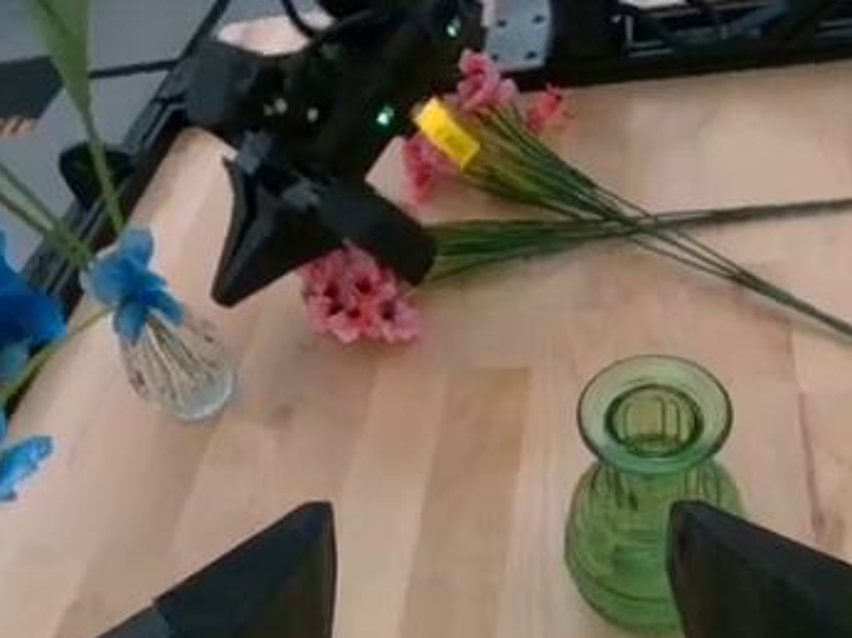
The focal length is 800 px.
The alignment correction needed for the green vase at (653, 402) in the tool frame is 6.7 cm right and 3.6 cm down.
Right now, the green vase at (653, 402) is 18.1 cm from the gripper tips.
